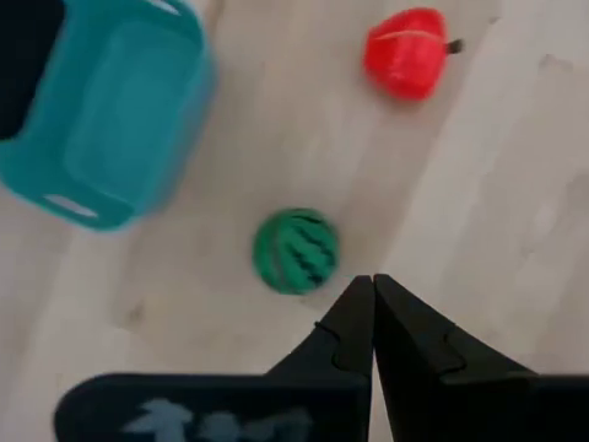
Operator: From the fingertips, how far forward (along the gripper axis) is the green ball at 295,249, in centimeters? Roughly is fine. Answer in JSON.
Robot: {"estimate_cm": 14}
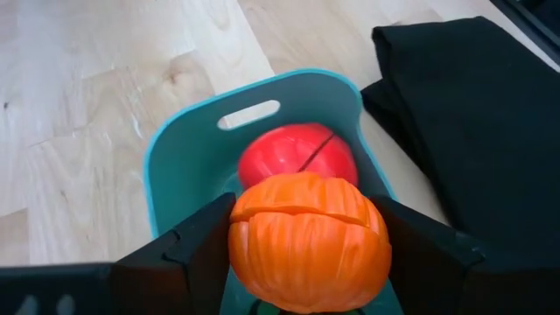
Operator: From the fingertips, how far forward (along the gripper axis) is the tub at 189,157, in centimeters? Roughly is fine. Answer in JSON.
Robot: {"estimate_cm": 4}
